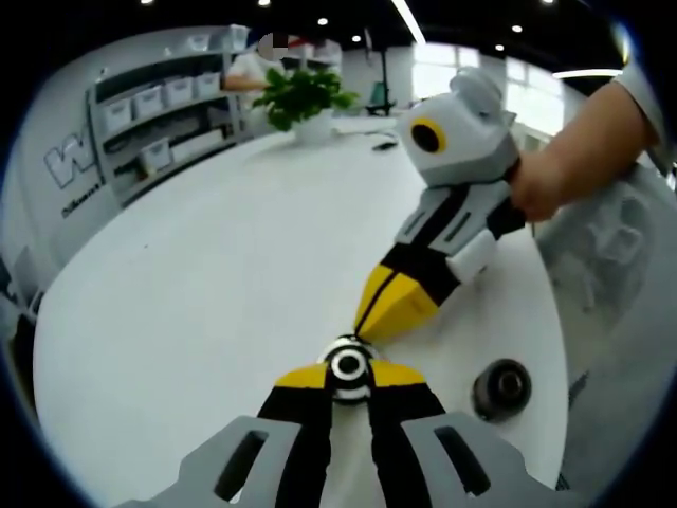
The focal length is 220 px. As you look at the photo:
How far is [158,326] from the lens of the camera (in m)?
0.164

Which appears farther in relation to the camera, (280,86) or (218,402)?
(280,86)

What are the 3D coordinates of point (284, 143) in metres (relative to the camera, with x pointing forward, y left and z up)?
(0.810, 0.247, 0.478)

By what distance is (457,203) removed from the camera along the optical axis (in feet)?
0.420

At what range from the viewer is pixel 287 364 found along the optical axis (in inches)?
5.59

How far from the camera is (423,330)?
15.5 cm

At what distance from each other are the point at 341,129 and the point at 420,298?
3.396ft

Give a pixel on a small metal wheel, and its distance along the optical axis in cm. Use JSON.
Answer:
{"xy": [349, 363], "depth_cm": 12.3}

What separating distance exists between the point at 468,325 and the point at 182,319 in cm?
25.6

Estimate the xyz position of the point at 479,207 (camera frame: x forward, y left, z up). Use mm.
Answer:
(107, -75, 29)

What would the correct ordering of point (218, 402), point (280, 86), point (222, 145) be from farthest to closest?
point (222, 145)
point (280, 86)
point (218, 402)

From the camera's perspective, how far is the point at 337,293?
190 mm

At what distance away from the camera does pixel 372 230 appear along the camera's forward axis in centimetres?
26.0

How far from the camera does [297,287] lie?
0.199 metres

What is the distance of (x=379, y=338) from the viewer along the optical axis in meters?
0.135

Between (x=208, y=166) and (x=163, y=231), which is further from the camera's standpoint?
(x=208, y=166)

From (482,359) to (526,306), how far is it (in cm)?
7.9

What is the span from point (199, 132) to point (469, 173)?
288.5cm
